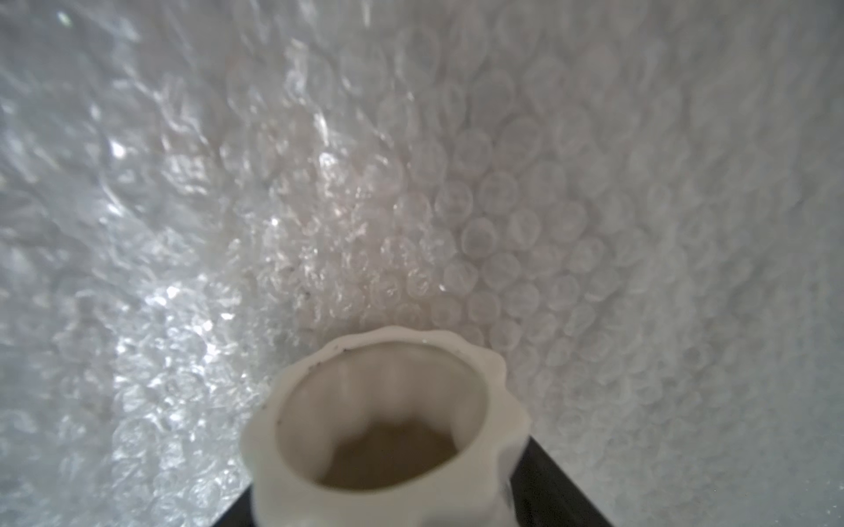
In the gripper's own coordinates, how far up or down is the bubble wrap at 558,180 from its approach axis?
Up by 74mm
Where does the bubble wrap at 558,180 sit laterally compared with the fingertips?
Right by 39mm
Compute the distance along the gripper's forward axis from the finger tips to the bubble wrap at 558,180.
About 20mm
